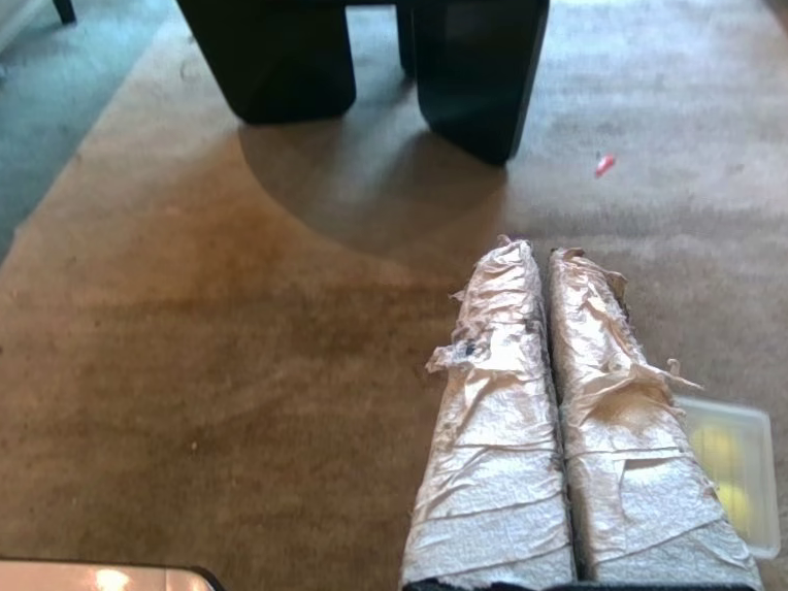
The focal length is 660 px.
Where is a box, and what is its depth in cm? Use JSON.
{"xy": [753, 469], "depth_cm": 77.3}
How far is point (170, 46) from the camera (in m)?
1.530
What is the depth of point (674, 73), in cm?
149.7
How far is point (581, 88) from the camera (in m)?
1.448
